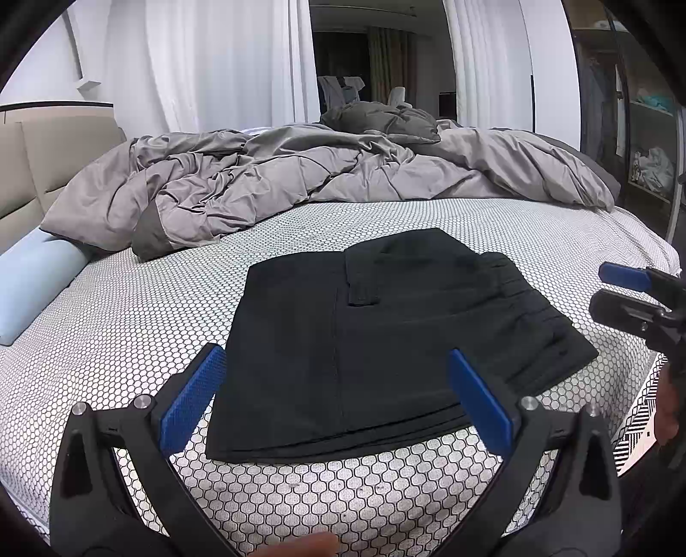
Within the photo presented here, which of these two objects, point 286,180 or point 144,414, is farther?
point 286,180

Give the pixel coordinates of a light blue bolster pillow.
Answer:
[34, 279]

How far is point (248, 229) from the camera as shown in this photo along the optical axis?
68.6 centimetres

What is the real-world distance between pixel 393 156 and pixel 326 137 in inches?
9.24

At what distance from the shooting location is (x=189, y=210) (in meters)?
0.655

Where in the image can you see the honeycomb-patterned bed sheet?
(129, 326)

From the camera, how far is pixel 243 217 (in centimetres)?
68.3

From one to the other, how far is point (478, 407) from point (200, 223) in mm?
712

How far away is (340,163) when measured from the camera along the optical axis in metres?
0.802

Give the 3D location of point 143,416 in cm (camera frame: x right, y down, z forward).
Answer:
(-6.4, 4.7, 6.3)

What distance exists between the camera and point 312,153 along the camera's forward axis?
2.618ft

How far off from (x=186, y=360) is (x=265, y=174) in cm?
61.6

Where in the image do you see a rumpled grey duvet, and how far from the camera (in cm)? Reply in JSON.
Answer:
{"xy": [326, 180], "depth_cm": 78.4}

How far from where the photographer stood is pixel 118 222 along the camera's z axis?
0.645m

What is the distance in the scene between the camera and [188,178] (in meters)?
0.762

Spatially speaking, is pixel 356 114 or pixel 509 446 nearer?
pixel 509 446

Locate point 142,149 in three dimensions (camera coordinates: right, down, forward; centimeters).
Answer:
(-75.6, -49.4, 75.8)

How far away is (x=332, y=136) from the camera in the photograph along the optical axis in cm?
82.3

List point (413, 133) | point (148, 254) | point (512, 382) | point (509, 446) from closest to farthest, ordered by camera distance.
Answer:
point (509, 446), point (512, 382), point (148, 254), point (413, 133)

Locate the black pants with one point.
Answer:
[369,343]

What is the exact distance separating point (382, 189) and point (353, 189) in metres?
0.086
